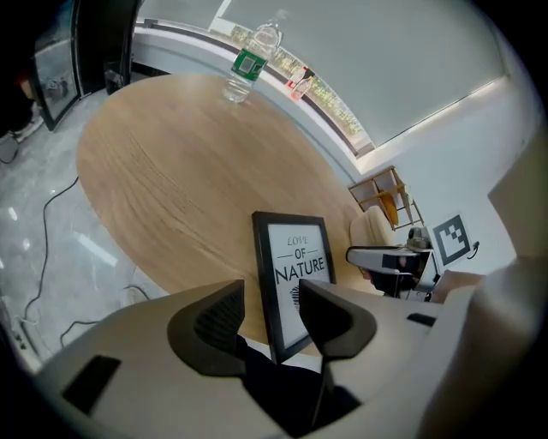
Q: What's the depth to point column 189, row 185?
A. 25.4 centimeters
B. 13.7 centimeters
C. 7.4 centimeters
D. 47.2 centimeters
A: B. 13.7 centimeters
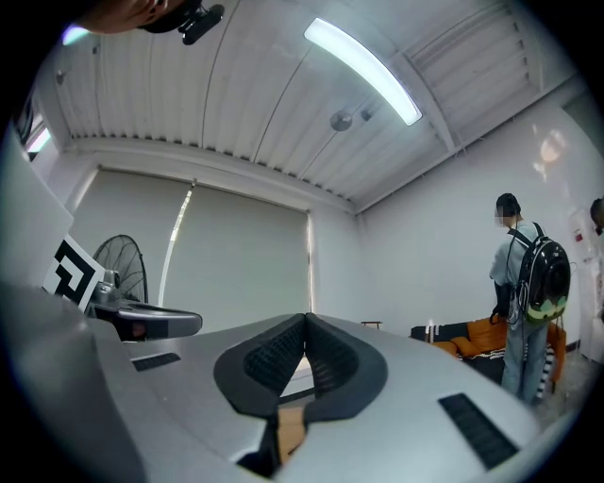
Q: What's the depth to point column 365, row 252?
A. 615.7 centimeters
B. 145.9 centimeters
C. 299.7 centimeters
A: C. 299.7 centimeters
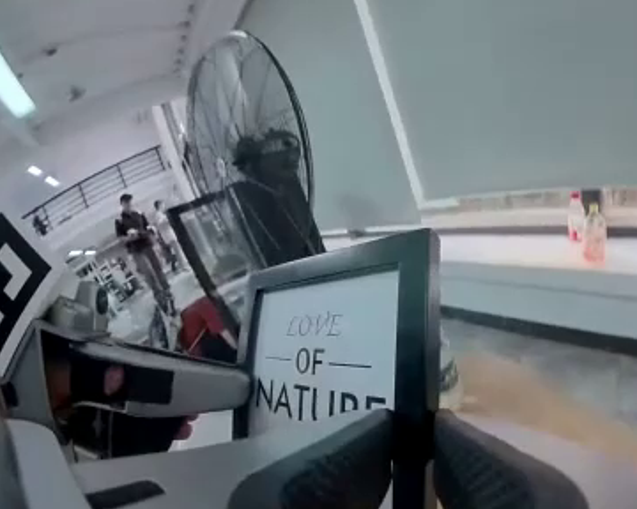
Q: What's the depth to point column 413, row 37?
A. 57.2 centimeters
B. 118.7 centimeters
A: B. 118.7 centimeters
